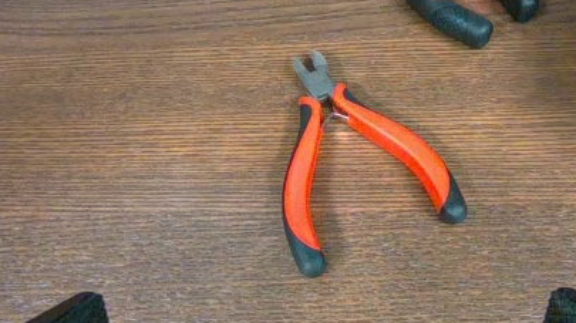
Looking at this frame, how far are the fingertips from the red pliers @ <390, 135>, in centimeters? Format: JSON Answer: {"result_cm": 12}
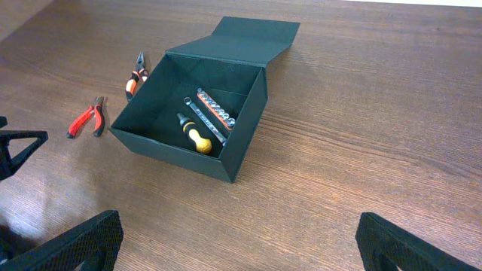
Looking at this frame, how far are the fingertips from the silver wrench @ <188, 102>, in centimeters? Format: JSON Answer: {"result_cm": 41}
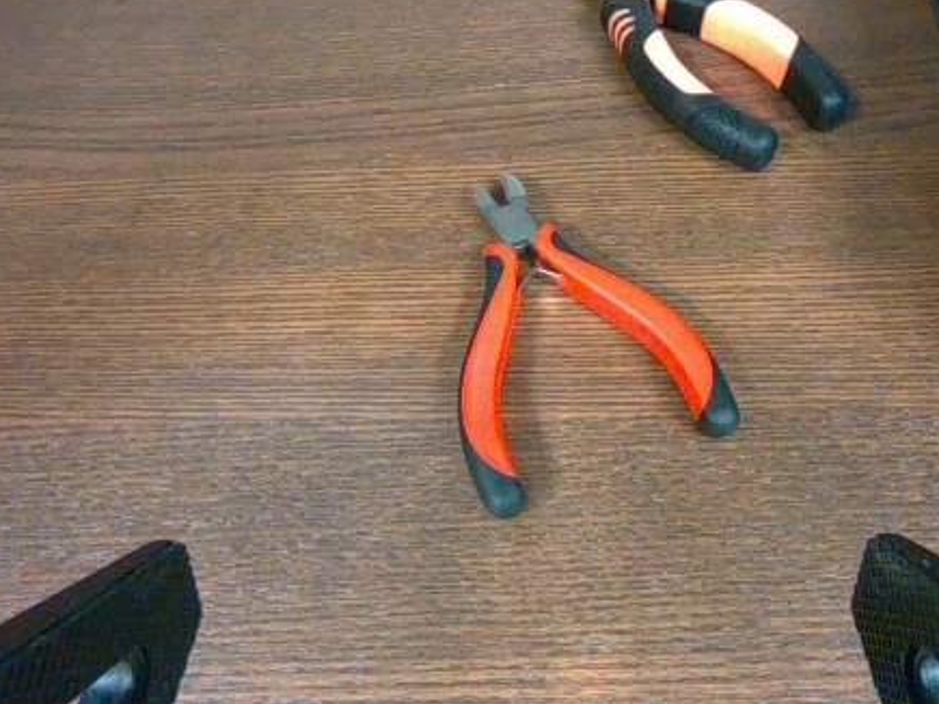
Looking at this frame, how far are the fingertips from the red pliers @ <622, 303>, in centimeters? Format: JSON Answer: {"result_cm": 12}
